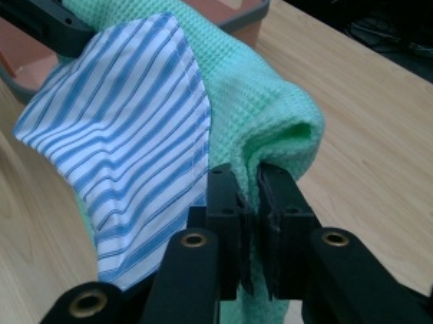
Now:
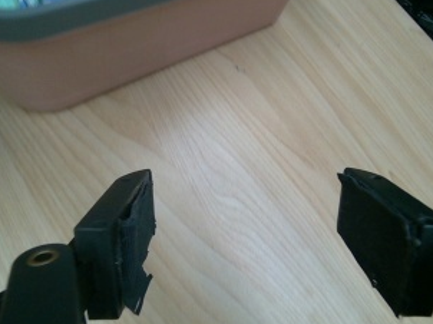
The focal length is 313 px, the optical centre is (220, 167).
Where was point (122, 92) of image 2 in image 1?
hidden
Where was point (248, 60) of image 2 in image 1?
hidden
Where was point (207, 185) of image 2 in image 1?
hidden
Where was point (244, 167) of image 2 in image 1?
hidden
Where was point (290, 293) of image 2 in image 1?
hidden
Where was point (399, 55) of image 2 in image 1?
[357, 74]
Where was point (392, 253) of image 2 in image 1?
on the gripper
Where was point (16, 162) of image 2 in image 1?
[69, 193]
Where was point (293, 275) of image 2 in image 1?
hidden
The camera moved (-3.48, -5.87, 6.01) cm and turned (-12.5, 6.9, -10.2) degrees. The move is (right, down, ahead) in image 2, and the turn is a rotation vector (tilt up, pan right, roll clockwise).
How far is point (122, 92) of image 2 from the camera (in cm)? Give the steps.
Same point in image 1: hidden, so can't triangulate
Depth by eye ~ 23.0 cm
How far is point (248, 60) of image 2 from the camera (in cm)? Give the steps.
Same point in image 1: hidden, so can't triangulate
Depth by eye ~ 27.4 cm
